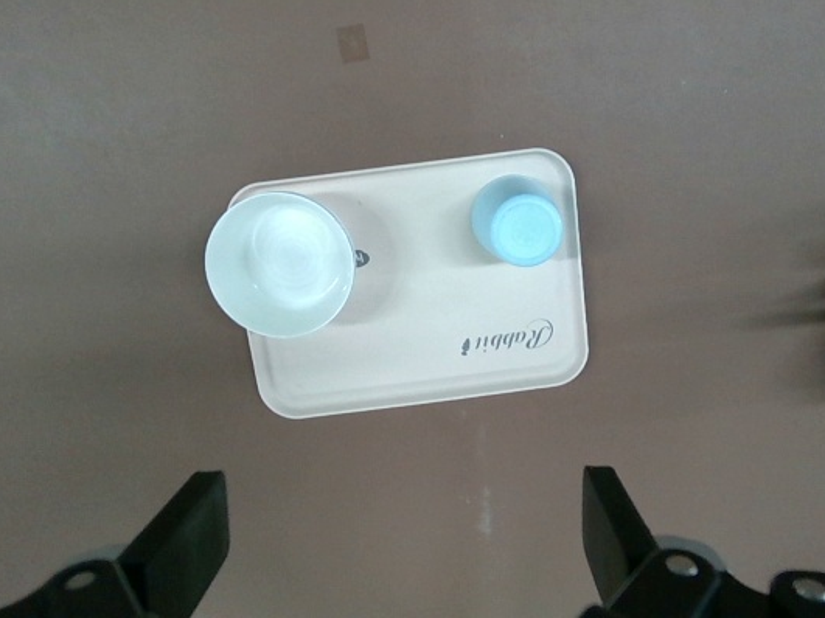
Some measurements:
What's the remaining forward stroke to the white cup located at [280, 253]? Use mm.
About 357mm, forward only.

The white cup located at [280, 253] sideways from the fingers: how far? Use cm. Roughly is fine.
Should be 13cm to the left.

